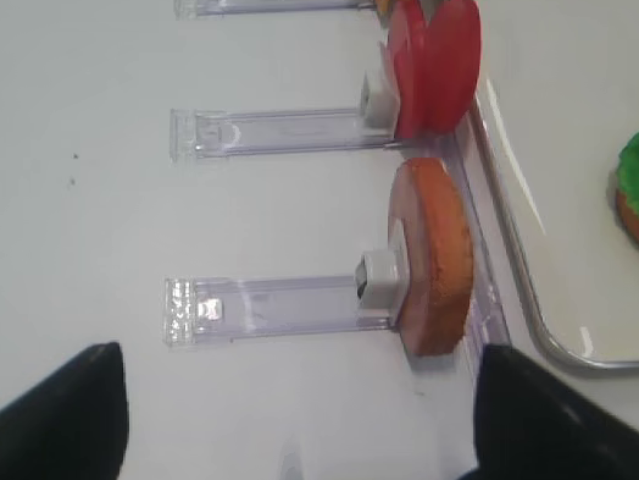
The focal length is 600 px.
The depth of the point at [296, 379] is 0.319 m.
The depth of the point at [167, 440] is 0.301 m.
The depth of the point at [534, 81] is 0.429 m.
